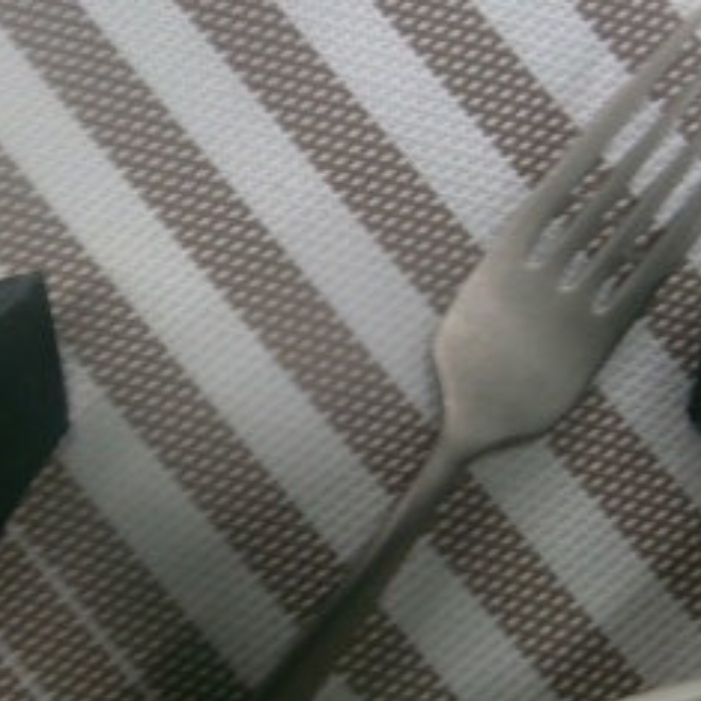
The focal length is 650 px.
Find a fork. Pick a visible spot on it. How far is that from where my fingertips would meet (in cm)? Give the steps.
Where the fingertips would meet: pixel (365, 330), depth ≈ 10.8 cm
Fork: pixel (541, 317), depth ≈ 9.6 cm
Ahead = object depth - fingertip depth = 9.6 - 10.8 = -1.2 cm
Right of the fingertips ≈ 2.6 cm
Down from the fingertips ≈ -0.1 cm
Total distance = sqrt(ahead^2 + right^2 + down^2) = sqrt((-1.2)^2 + 2.6^2 + (-0.1)^2) = 2.9 cm
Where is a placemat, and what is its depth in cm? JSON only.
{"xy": [255, 165], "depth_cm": 9.8}
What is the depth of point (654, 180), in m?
0.097
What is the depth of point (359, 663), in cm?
9.9
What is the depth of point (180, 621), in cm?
9.8
